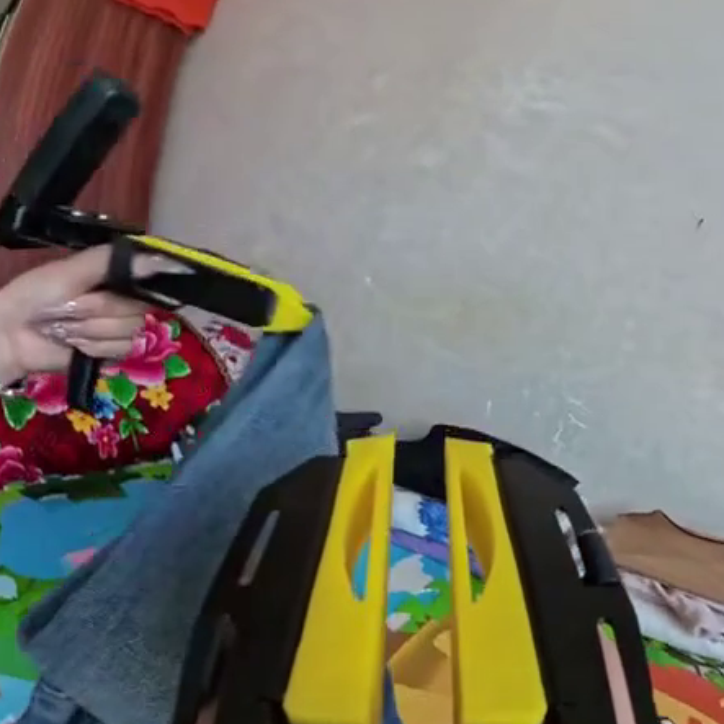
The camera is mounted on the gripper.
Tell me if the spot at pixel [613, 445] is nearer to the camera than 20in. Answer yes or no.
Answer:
no
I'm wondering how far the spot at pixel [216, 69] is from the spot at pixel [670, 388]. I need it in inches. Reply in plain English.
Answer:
The distance is about 72.6in.
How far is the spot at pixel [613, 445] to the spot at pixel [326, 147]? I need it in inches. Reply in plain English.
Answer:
The distance is about 43.1in.
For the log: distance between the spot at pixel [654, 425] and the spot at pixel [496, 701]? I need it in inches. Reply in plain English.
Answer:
~37.7in
